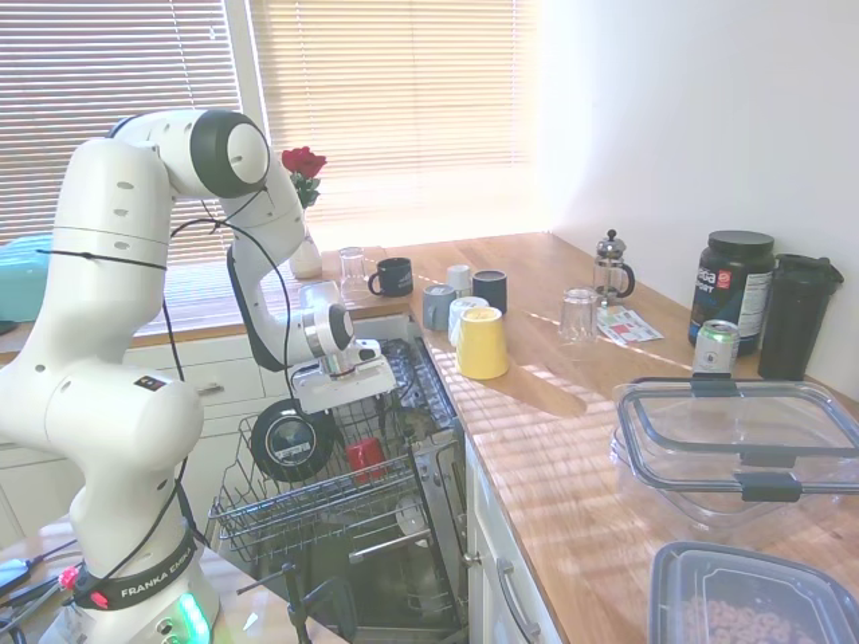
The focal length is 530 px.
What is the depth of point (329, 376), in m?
1.065
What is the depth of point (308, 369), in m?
1.069
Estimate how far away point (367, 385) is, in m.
1.080
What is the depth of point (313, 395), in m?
1.069
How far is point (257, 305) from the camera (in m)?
0.882
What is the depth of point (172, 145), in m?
0.607
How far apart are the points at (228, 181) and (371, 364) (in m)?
0.526
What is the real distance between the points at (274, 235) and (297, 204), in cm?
5.9
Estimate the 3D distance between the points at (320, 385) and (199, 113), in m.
0.590
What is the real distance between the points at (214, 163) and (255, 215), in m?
0.158
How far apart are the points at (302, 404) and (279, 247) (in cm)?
39.2
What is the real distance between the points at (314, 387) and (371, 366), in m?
0.121
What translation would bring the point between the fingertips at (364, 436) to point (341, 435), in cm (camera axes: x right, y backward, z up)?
-4.5, 2.0, 0.7
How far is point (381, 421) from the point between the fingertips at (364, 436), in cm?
5.3
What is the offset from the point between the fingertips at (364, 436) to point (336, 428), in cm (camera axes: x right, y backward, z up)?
-5.6, 2.5, 2.2
